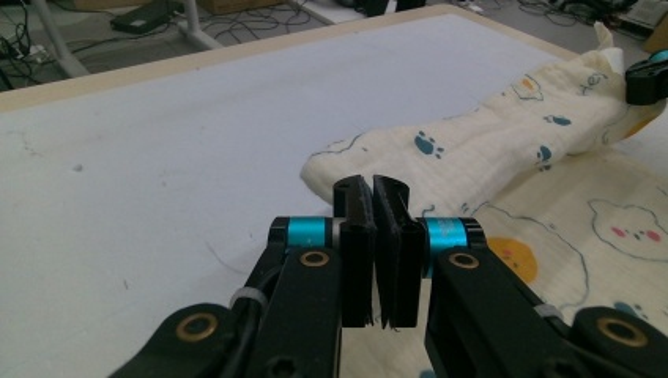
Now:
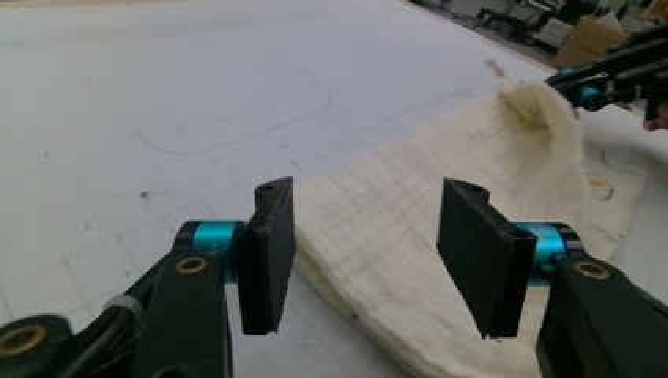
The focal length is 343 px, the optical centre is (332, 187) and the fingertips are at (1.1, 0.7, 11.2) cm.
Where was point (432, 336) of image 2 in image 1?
out of view
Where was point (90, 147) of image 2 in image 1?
[165, 272]
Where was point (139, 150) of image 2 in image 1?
[213, 272]
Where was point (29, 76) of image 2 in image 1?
[109, 178]
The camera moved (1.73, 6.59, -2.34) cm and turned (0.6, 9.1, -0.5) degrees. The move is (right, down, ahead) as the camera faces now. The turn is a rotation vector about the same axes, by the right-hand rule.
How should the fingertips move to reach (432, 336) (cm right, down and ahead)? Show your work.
Same point in image 1: out of view, so can't triangulate
Depth ≈ 14.6 cm
Right of the camera = (x − centre x) × depth ÷ focal length = (432 − 332) × 14.6 ÷ 343 = 4.3 cm
Down from the camera = (y − centre y) × depth ÷ focal length = (336 − 187) × 14.6 ÷ 343 = 6.3 cm
Offset = (right, down, depth) − fingertips = (4.3, 6.3, 14.6) − (1.1, 0.7, 11.2) = (3.2, 5.6, 3.4) cm
Between the fingers? no
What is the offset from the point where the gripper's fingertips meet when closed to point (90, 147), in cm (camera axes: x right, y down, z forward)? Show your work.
Same point in image 1: (165, 272)
Lens distortion: small
Without the rotation = (165, 272) rotated by (-0.6, -9.1, 0.5) degrees = (90, 283)
Disparity in y = 283 − 147 = 136 px
Pixels from centre = 283 − 187 = 96 px
Depth = (focal length × move down − pixels from centre × move ahead) ÷ disparity = (343 × 6.59 − 96 × (-2.34)) ÷ 136 = (2260.37 − (-224.64)) ÷ 136 = 2485.01 ÷ 136 = 18.3 cm
Right of the camera ≈ -13.1 cm
Down from the camera ≈ -2.2 cm
Offset = (right, down, depth) − fingertips = (-13.1, -2.2, 18.3) − (1.1, 0.7, 11.2) = (-14.2, -2.9, 7.1) cm
Between the fingers? no
